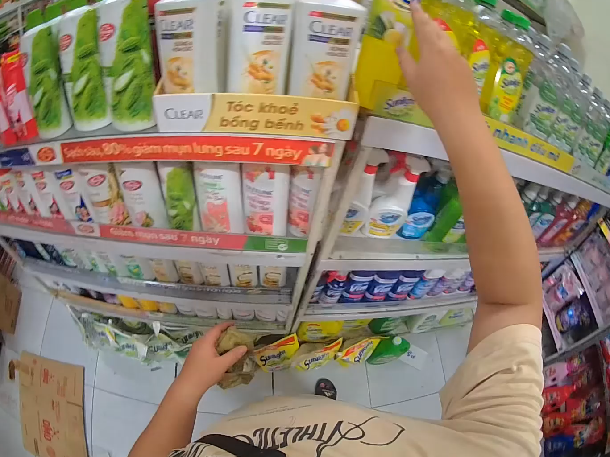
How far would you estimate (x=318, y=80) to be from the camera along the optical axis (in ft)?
1.05

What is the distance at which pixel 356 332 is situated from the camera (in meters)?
1.38

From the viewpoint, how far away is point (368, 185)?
588 mm

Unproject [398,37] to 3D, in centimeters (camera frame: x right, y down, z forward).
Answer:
(12.4, -25.0, 28.1)

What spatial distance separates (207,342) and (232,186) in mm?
288

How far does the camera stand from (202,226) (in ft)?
1.89

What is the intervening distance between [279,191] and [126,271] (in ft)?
2.00

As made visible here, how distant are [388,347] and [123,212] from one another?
1289mm

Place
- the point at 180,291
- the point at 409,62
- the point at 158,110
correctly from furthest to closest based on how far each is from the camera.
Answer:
the point at 180,291 → the point at 158,110 → the point at 409,62

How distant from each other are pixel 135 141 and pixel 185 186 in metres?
0.14

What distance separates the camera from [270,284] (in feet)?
2.76

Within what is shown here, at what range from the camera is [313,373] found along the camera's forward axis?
1326 millimetres

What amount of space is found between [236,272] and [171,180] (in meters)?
0.40

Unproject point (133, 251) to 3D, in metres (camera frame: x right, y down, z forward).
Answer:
(-0.502, 0.073, 0.692)

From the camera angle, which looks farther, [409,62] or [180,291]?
[180,291]

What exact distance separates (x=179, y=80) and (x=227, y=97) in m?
0.07

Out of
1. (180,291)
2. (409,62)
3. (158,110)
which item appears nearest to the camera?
(409,62)

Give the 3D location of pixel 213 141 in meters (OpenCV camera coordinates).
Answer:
(-0.131, -0.124, 0.364)

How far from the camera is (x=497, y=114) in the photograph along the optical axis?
0.39 metres

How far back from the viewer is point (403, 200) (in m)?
0.64

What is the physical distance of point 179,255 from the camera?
2.197ft

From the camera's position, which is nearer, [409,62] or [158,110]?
[409,62]

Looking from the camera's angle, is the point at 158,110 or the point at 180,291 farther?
the point at 180,291
